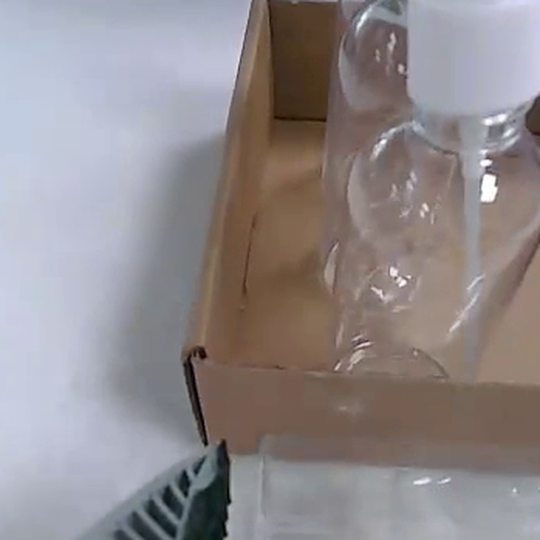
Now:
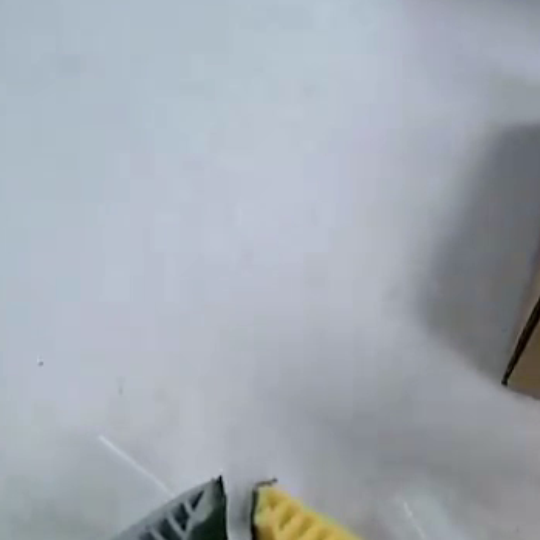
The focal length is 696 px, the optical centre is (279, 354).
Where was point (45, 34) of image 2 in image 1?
out of view
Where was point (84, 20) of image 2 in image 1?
out of view
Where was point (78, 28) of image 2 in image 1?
out of view
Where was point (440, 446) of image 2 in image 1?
out of view
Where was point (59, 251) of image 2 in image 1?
out of view
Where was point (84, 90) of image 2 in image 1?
out of view
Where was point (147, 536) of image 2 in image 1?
on the gripper
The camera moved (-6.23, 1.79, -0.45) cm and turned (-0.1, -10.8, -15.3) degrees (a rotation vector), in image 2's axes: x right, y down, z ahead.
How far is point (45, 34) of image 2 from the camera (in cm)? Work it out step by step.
Same point in image 1: out of view, so can't triangulate
Estimated depth ≈ 33.1 cm
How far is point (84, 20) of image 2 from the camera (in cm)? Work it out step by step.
Same point in image 1: out of view, so can't triangulate
Estimated depth ≈ 33.8 cm
